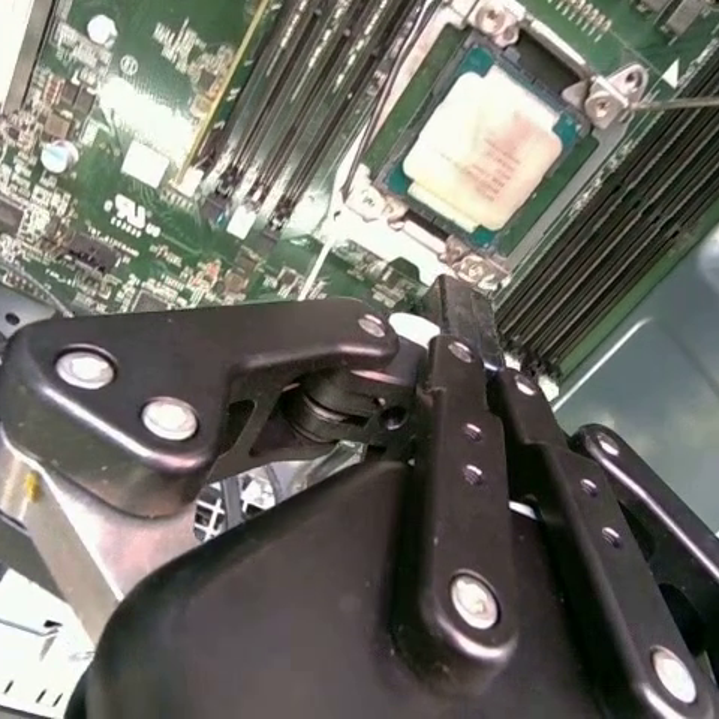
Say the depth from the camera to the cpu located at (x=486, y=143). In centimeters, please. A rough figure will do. roughly 20 centimeters
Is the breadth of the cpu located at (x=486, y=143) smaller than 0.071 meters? yes
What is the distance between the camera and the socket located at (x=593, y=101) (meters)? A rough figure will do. roughly 0.19 meters
